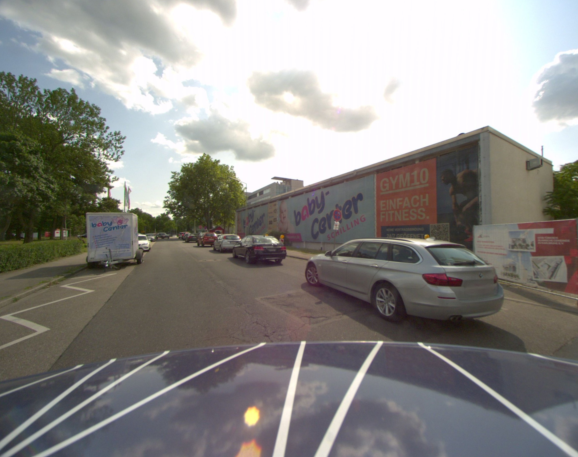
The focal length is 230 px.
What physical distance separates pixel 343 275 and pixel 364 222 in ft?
51.5

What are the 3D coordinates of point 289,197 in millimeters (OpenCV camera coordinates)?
(214, -4296, 32106)

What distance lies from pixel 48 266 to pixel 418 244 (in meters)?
21.0

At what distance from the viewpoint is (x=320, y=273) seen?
6092 millimetres

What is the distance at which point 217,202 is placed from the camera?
66996mm

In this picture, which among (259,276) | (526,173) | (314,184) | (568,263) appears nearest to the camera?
(568,263)

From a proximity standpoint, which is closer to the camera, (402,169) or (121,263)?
(121,263)

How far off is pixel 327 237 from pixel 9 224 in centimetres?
5143

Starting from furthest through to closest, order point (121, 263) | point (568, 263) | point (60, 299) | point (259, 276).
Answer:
point (121, 263) → point (259, 276) → point (60, 299) → point (568, 263)

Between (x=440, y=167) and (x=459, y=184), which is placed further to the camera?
(x=440, y=167)

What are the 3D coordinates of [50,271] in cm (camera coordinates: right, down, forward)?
(-1029, 187, 1062)

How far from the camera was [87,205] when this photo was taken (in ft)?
141

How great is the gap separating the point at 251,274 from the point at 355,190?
14589mm

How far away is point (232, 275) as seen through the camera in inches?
358

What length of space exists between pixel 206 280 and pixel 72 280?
5.29 meters

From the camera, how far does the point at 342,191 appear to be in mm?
22172

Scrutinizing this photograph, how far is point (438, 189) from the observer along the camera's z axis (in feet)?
45.9

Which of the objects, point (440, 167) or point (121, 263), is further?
point (440, 167)

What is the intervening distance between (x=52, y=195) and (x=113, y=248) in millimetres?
19968

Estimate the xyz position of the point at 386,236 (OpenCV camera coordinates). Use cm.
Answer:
(781, 59, 1758)

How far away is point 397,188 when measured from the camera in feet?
54.6

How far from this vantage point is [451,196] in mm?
13373

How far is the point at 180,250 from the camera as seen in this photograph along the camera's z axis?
70.6 ft
